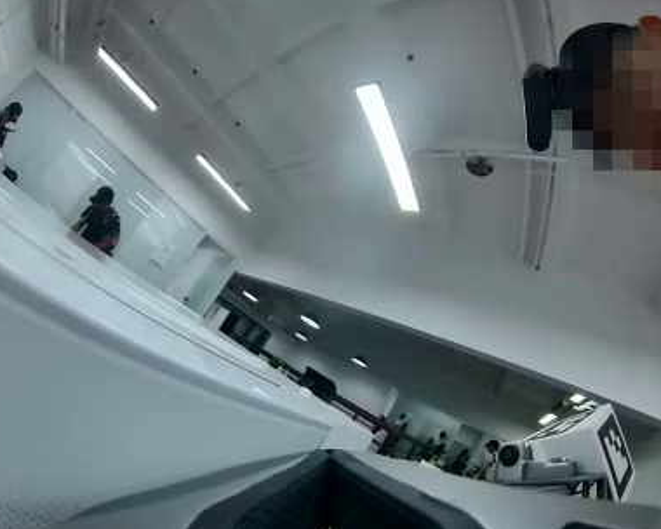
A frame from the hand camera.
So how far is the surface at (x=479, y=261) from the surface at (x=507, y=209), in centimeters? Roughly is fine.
76 cm
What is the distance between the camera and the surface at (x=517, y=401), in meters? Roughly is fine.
3.68 m
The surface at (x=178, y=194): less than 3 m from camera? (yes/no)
No
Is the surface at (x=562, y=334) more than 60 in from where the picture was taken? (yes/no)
Yes
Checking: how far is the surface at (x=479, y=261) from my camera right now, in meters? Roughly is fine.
3.17 m
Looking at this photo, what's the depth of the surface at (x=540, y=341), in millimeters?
2366 mm
